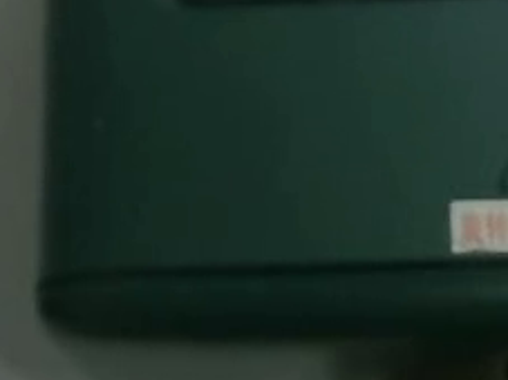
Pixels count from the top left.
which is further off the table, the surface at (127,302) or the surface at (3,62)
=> The surface at (127,302).
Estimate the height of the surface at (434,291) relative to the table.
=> 16.1 centimetres.
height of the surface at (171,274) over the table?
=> 16.0 centimetres.
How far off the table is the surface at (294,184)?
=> 16.2 centimetres.
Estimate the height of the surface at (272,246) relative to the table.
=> 16.1 centimetres.
